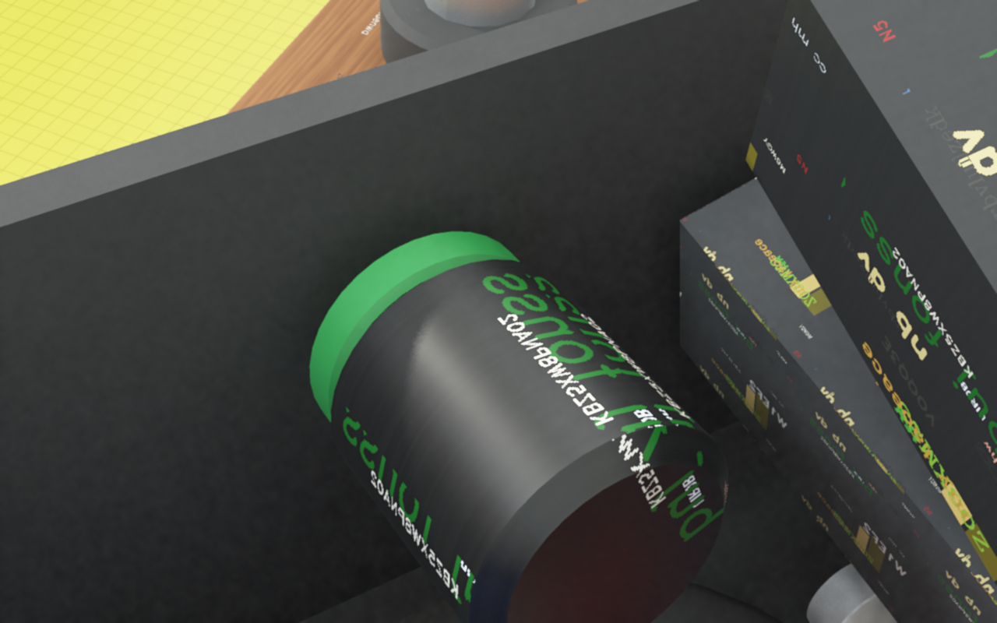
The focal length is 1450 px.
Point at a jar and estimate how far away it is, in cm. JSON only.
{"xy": [514, 439], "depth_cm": 31.2}
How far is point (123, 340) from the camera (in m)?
0.365
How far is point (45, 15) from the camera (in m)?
2.198
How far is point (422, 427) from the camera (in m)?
0.327
